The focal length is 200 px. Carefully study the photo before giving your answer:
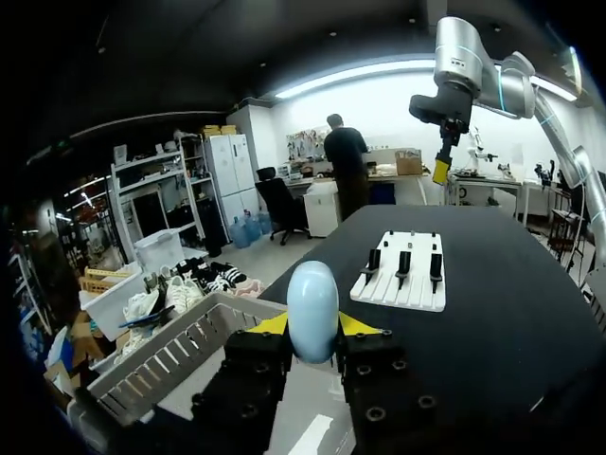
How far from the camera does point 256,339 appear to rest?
0.08 m

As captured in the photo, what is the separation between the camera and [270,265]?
225.4 cm

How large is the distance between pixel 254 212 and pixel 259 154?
1.13m

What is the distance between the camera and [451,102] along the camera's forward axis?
21.2cm

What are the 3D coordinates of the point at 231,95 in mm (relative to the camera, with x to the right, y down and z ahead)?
(-1632, -2743, 2841)

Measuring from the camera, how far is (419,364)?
0.571ft

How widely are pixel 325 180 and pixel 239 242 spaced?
5.197 feet

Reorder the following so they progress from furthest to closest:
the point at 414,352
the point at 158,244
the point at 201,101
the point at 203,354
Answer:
1. the point at 201,101
2. the point at 158,244
3. the point at 203,354
4. the point at 414,352

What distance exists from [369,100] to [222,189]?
287.2cm

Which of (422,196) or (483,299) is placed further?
(422,196)

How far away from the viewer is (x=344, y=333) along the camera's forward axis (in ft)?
0.28

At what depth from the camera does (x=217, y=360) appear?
0.720 ft

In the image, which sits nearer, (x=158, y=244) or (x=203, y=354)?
(x=203, y=354)

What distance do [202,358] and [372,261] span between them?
335mm

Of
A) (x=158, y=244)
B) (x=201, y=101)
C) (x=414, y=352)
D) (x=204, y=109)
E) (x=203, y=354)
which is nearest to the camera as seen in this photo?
(x=414, y=352)

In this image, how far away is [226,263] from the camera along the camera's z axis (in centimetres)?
89.8

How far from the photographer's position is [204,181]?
9.357 ft

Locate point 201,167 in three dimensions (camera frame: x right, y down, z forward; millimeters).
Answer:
(-1965, -1213, 2837)

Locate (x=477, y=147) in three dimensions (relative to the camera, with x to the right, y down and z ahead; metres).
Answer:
(2.158, -1.225, 1.818)

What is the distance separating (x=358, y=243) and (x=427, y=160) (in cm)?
290.0

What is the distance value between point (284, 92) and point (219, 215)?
7.929 feet

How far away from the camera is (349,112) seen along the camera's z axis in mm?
2918

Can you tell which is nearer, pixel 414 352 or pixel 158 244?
pixel 414 352
